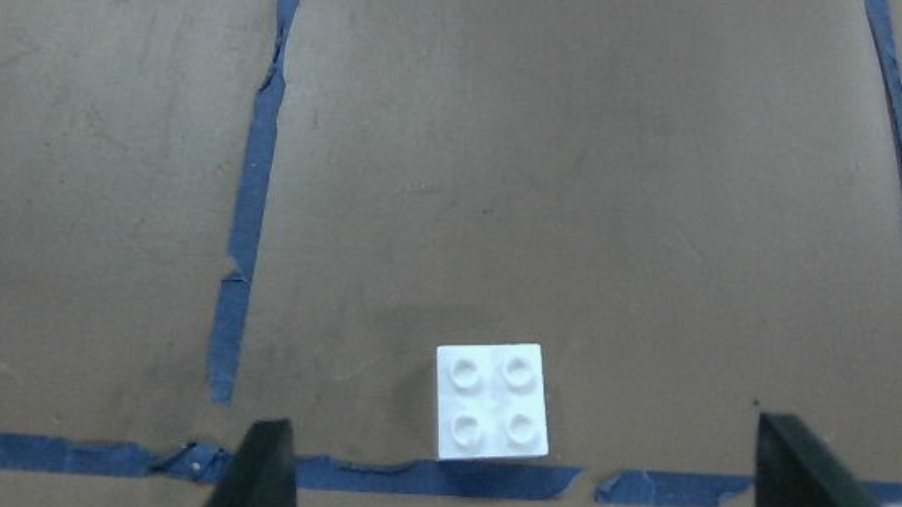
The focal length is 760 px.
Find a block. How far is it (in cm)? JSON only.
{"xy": [488, 383], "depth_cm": 22.4}
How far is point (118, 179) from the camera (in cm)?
26.0
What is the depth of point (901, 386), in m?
0.26
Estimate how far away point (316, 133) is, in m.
0.27
